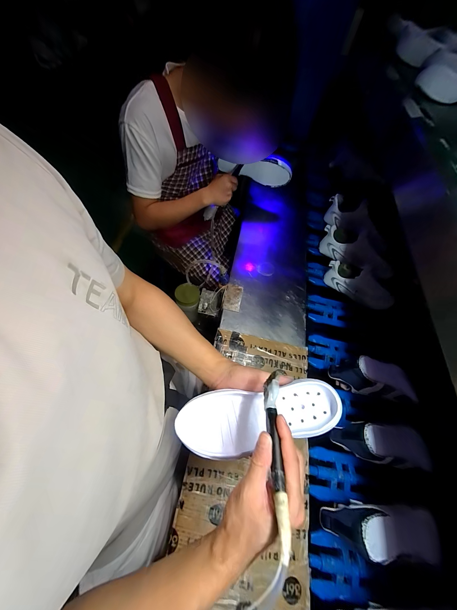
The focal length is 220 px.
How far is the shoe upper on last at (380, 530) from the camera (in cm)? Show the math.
Opposite edges: (322, 528), (438, 533)
True span ≈ 21.4 cm
Span in pixels = √((438 - 322)² + (533 - 528)²) = 116 px
Distance = focal length · true span / span in pixels = 220 · 21.4 / 116 = 40.6 cm
